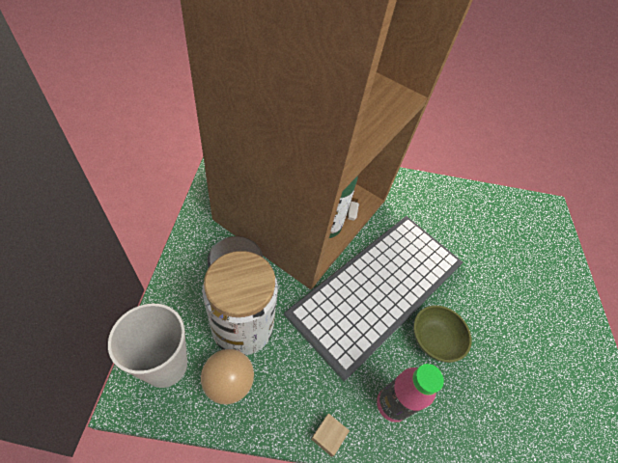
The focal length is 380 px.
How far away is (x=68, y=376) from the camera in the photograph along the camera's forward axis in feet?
3.501

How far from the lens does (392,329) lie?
1.888 feet

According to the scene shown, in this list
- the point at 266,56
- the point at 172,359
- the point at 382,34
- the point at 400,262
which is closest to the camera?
the point at 382,34

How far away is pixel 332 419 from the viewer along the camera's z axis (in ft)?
1.607

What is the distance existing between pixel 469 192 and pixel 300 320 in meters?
0.459

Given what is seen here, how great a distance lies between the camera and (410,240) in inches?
26.50

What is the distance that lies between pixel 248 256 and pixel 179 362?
0.489ft

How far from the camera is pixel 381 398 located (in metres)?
0.504

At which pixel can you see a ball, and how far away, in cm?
(227, 376), 46.0 cm

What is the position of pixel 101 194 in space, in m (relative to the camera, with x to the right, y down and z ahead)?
(-0.954, -0.171, 1.755)

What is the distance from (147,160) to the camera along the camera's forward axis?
190.7 cm

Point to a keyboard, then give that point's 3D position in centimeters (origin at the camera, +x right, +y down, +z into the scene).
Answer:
(372, 295), at (10.0, 10.1, 60.1)

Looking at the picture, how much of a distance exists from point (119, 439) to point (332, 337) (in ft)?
3.439

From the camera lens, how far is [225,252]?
59.4 centimetres

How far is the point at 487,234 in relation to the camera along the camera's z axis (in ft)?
2.375

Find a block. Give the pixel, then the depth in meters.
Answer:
(330, 435), 0.479 meters

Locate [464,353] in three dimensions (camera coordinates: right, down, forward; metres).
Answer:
(0.226, 0.177, 0.552)

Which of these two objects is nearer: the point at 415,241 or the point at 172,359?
the point at 172,359

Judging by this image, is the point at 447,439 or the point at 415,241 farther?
the point at 415,241

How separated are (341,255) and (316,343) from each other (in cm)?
17.0

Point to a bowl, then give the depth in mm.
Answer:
(442, 334), 591 mm
